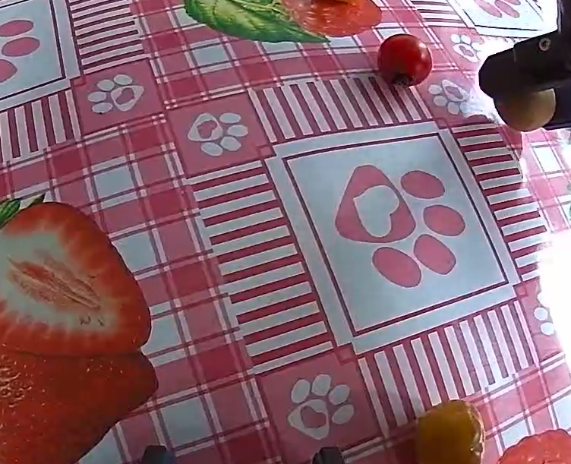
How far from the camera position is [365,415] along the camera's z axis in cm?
12.9

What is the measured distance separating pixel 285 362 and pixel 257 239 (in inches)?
1.52

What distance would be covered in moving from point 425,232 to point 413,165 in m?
0.03

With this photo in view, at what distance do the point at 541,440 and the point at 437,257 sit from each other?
0.07 meters

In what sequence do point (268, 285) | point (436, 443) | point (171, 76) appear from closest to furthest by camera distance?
point (436, 443), point (268, 285), point (171, 76)

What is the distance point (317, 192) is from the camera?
6.09 inches

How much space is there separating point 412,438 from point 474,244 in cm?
7.2

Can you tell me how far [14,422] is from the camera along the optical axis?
11.0 centimetres

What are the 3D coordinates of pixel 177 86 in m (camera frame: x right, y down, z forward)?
(-0.038, -0.054, 0.164)

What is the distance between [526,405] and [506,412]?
0.033ft

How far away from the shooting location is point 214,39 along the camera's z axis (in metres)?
0.18

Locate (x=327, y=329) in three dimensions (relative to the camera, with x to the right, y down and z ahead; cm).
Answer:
(1.3, 2.9, 13.8)

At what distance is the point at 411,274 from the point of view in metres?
0.15

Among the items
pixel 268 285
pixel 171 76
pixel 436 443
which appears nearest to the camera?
pixel 436 443

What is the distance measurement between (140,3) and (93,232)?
0.360 feet

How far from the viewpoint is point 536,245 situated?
16.6 centimetres

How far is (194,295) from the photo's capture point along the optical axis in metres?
0.14

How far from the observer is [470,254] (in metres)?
0.16

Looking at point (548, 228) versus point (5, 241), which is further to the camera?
point (548, 228)

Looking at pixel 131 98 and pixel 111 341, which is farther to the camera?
pixel 131 98

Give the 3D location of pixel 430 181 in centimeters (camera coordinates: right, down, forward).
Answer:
(5.3, -2.0, 16.7)

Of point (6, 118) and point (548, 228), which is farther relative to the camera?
point (548, 228)

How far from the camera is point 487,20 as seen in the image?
0.22 metres
